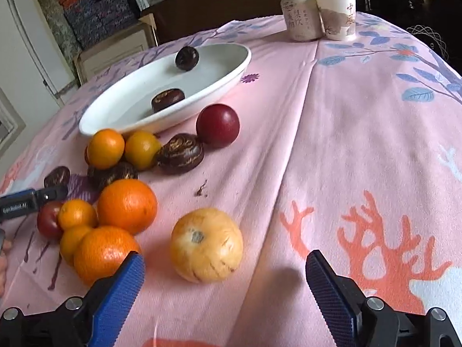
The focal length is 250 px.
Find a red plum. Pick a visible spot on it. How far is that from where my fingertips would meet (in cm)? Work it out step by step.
Where the fingertips would meet: pixel (228, 256), depth ≈ 12.9 cm
Red plum: pixel (217, 125), depth ≈ 20.1 cm
Ahead = object depth − fingertip depth = 20.1 − 12.9 = 7.2 cm
Right of the fingertips ≈ -0.8 cm
Down from the fingertips ≈ -9.0 cm
Total distance = √(ahead² + right² + down²) = √(7.2² + (-0.8)² + (-9.0)²) = 11.6 cm
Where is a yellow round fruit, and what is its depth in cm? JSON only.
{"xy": [207, 244], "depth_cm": 12.2}
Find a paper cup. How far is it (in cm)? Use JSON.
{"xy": [337, 15], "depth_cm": 28.2}
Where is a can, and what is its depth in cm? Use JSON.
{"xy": [298, 17], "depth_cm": 32.1}
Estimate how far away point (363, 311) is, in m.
0.066
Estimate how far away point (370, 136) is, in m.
0.169
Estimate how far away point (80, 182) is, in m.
0.265
